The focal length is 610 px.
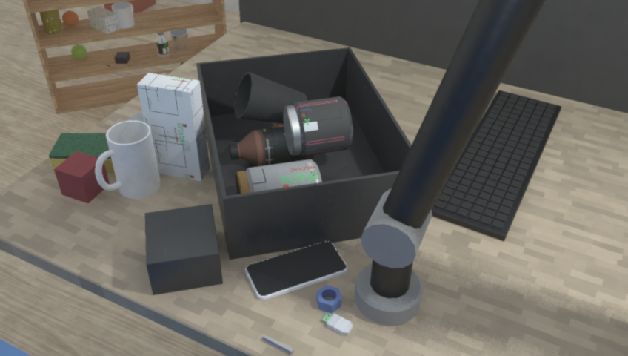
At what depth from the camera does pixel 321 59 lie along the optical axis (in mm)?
1193

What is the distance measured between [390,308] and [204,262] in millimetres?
261

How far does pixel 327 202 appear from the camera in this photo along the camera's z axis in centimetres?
88.8

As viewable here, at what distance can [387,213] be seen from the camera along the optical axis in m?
0.735

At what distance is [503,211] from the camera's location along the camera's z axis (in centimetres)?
98.1

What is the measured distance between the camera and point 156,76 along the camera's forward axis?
3.216 ft

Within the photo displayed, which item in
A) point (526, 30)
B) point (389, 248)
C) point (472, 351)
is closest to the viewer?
point (526, 30)

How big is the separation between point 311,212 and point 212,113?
413 mm

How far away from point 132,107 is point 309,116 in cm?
45.0

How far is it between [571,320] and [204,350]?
1.284m

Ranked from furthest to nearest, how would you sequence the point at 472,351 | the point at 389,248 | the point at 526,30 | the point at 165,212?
the point at 165,212 → the point at 472,351 → the point at 389,248 → the point at 526,30

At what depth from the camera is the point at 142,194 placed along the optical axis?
101.6 cm

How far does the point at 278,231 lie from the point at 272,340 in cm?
17.1

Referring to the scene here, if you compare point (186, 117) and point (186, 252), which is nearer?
point (186, 252)

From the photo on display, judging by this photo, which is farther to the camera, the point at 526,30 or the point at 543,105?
the point at 543,105

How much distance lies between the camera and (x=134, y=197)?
3.335ft

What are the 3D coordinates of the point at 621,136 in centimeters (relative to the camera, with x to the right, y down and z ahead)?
(59.7, -8.1, 118.2)

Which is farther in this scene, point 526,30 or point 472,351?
point 472,351

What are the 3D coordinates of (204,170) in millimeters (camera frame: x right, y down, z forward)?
(-191, -12, 1058)

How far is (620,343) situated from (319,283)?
0.408 metres

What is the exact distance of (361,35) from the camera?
1.432m

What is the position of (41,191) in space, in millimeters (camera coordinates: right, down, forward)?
(-460, 23, 1029)

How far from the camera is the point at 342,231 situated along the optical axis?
932mm
